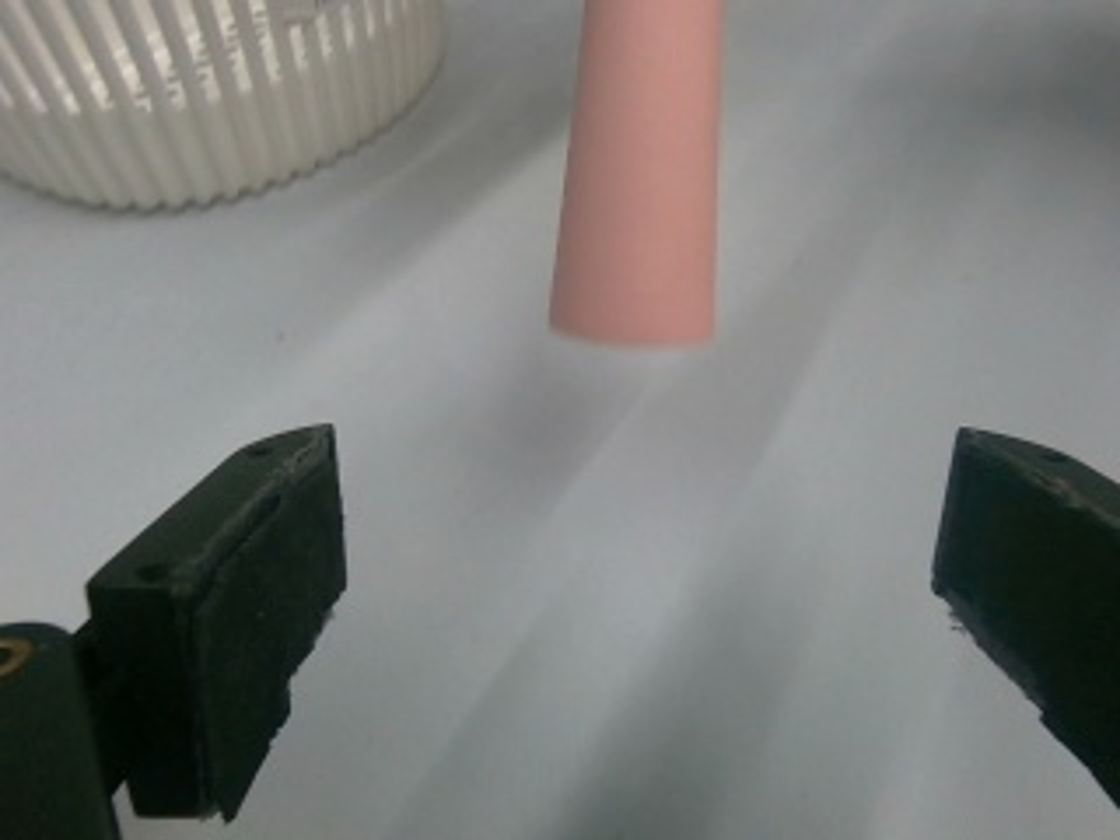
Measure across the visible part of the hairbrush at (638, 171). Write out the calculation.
Real size ≈ 2.5 cm
Edges: (568, 170), (719, 174)
Size in pixels = √((719 - 568)² + (174 - 170)²) = 151 px
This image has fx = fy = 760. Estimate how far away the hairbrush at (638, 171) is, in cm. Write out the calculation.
Distance from the camera = focal length × real size / size in pixels = 760 × 2.5 / 151 = 12.6 cm
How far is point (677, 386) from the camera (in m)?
0.184
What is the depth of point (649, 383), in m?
0.184
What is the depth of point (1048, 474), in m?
0.080
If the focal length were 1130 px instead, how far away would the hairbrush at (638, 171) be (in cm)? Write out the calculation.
Distance from the camera = focal length × real size / size in pixels = 1130 × 2.5 / 151 = 18.7 cm
